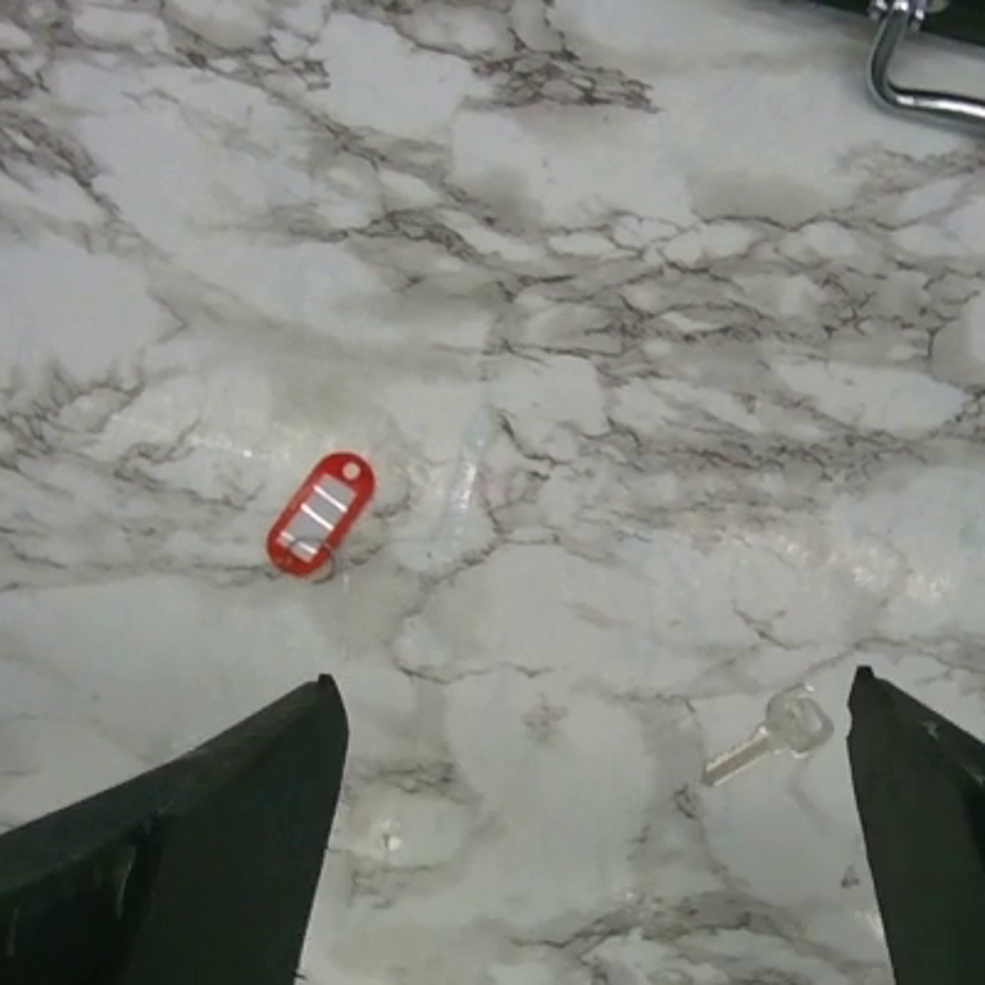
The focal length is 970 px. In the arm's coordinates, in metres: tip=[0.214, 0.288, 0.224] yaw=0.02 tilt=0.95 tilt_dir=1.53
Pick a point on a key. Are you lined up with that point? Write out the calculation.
Key: pixel (764, 736)
Spot straight below the gripper: (572, 678)
Offset right in the picture ~ 0.072 m
Offset up in the picture ~ -0.023 m
Picture right, in the arm's axes = (cos(yaw), sin(yaw)) = (cos(0.02), sin(0.02)) = (1.000, 0.020)
Picture up, in the arm's axes = (-sin(yaw), cos(yaw)) = (-0.020, 1.000)
Move = offset right * picture right + offset up * picture up = 0.072 * (1.000, 0.020) + (-0.023) * (-0.020, 1.000) = (0.072, -0.022) m
New position = tip + move = (0.214, 0.288) + (0.072, -0.022) = (0.286, 0.266) m
Distance to move = sqrt(0.072**2 + (-0.022)**2) = 0.075 m
Lined up (within 0.02 m)? 0.075 >= 0.02, so no
